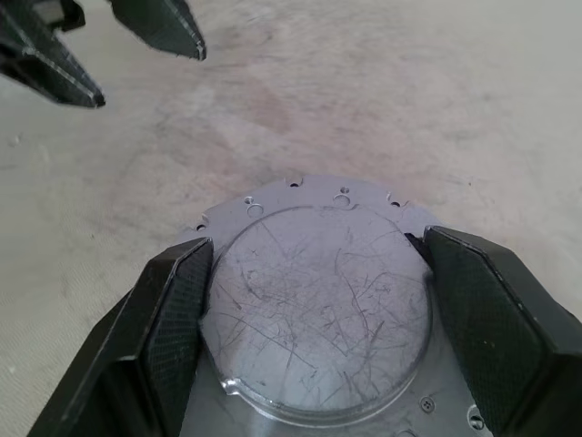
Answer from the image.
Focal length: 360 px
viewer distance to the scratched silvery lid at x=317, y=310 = 0.086m.
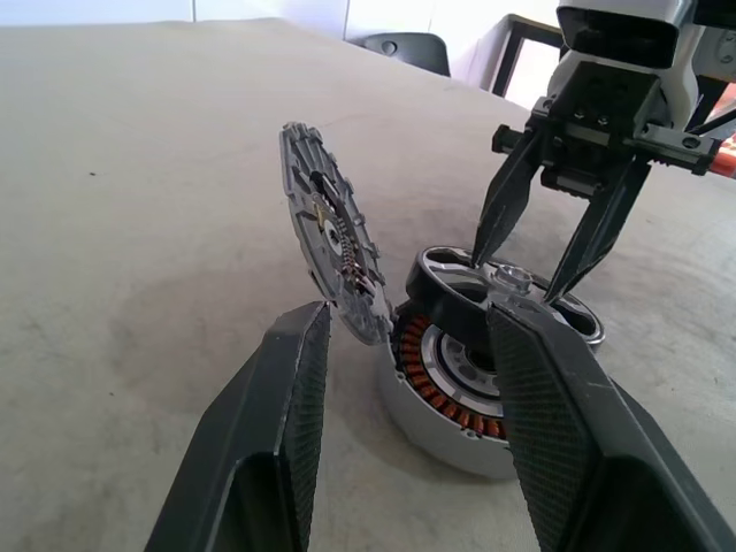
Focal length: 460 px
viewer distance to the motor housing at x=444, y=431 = 0.156m.
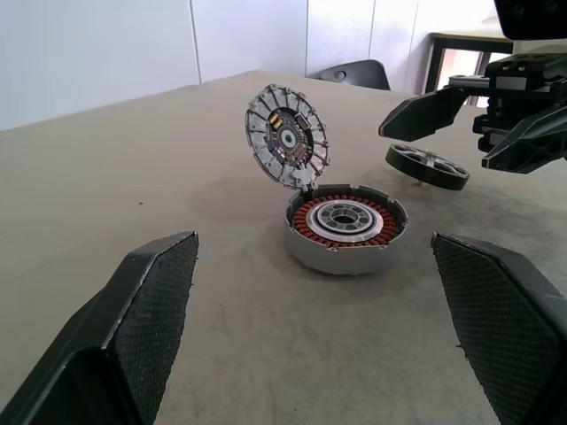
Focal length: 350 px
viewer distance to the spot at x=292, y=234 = 0.239m.
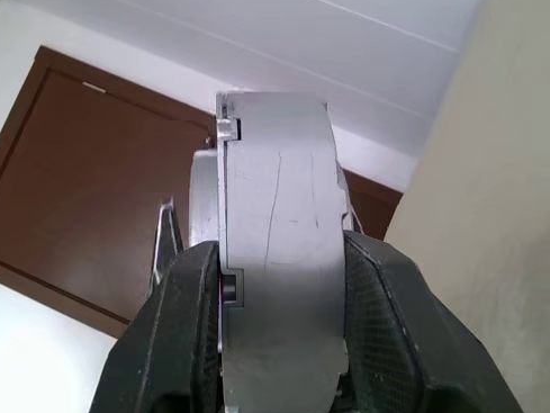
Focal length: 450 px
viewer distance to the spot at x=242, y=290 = 0.089m.
